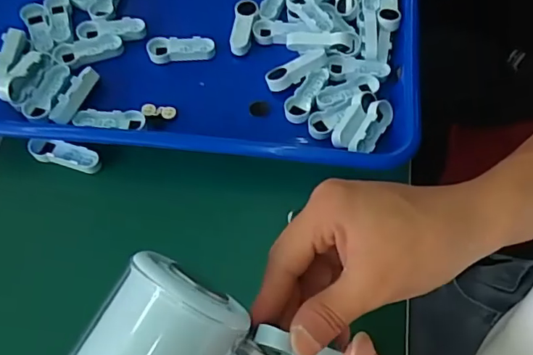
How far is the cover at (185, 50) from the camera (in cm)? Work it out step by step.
Edges: (146, 51), (215, 50)
True size: about 5.4 cm
Size in the image = sqrt((215 - 146)^2 + (51 - 50)^2) = 69 px
Focal length: about 510 px
Distance = focal length * true size / size in the image = 510 * 5.4 / 69 = 39.9 cm
